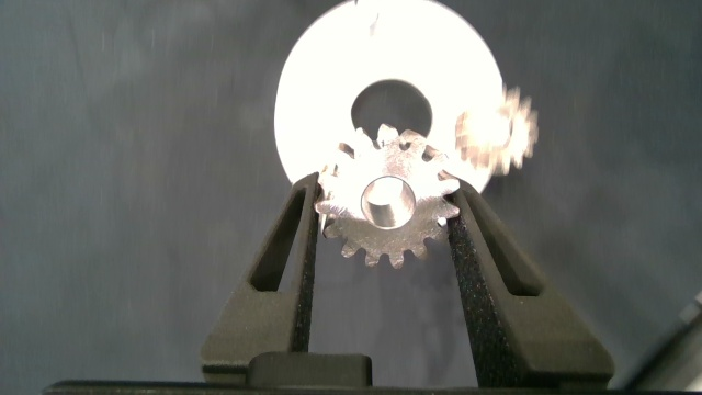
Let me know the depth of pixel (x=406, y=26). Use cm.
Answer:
I'd estimate 20.5 centimetres.
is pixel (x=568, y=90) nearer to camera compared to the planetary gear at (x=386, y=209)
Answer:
No
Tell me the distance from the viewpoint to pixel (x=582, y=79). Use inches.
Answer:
Somewhere near 8.8 inches.
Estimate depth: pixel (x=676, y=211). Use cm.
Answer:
About 23.0 centimetres from the camera.
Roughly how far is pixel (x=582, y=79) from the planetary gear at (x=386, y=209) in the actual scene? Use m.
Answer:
Somewhere around 0.191 metres.
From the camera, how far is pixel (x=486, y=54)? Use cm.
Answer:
It's about 21.4 centimetres away.
